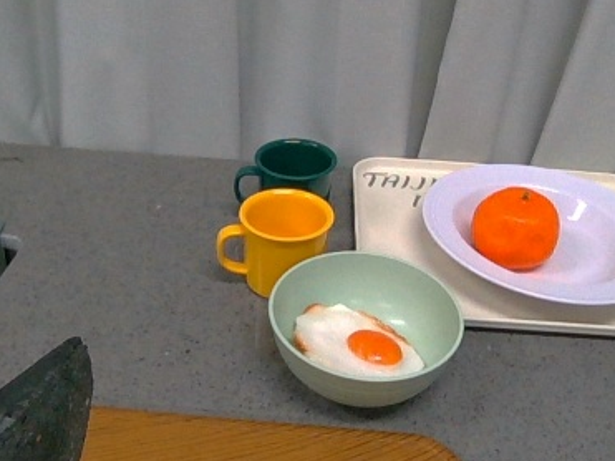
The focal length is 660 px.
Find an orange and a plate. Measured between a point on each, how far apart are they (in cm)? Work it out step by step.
Orange: pixel (518, 219), depth ≈ 56.4 cm
Plate: pixel (612, 257), depth ≈ 62.0 cm
Gap across the image ≈ 11.3 cm
Depth gap = 62.0 - 56.4 = 5.6 cm
Straight-line distance = sqrt(gap across the image^2 + depth gap^2) = sqrt(11.3^2 + 5.6^2) = 12.6 cm
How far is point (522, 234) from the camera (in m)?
0.561
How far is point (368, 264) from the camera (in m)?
0.509
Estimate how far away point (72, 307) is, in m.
0.528
